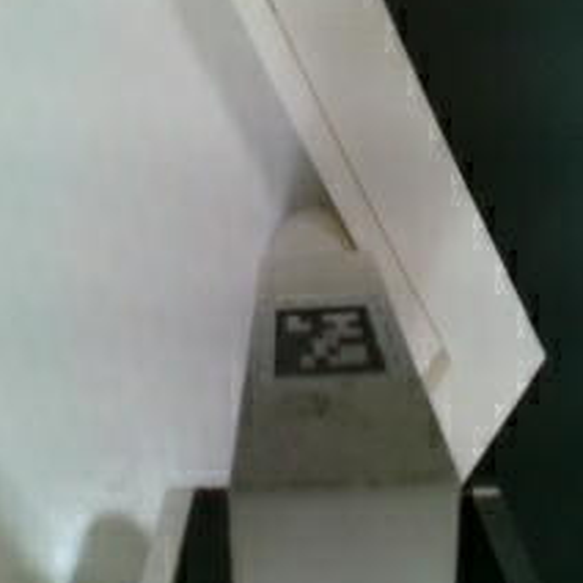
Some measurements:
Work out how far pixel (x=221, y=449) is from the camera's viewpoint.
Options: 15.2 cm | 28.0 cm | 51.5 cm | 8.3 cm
15.2 cm
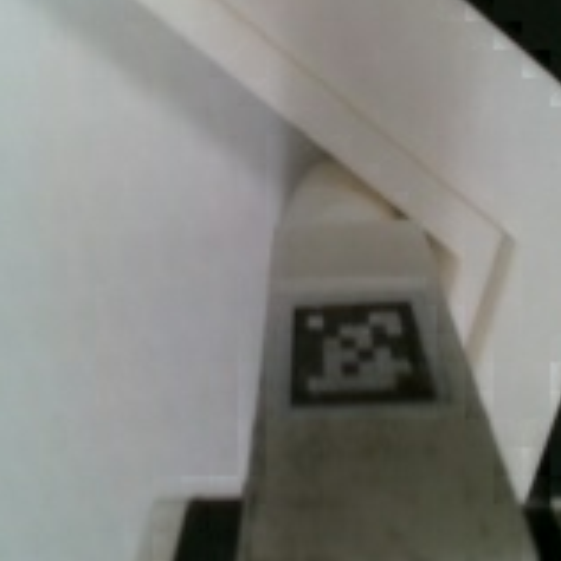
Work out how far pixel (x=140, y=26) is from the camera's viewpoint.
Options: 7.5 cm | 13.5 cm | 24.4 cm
13.5 cm
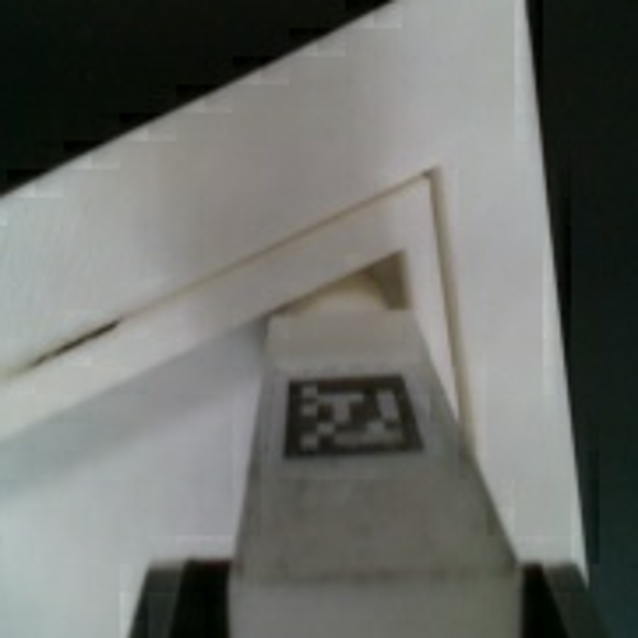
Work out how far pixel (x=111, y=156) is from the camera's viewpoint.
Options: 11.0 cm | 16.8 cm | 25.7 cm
11.0 cm
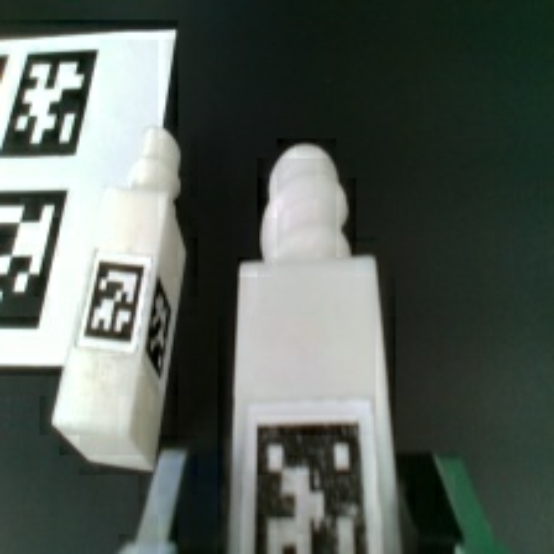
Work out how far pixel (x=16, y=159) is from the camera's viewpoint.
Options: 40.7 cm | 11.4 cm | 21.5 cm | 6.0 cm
21.5 cm
